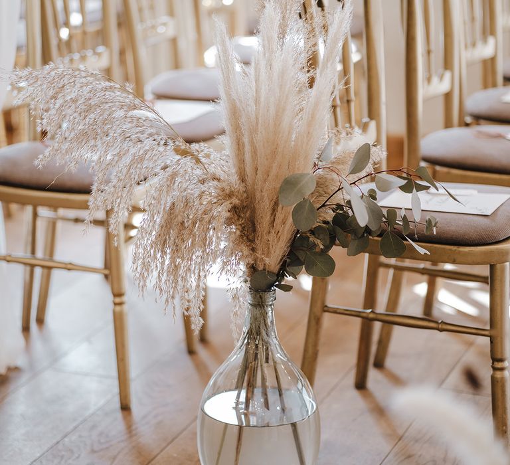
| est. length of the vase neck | 8 cm. |
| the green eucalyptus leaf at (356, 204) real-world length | 10 cm. |
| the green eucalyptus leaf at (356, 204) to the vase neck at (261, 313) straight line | 35 cm. |
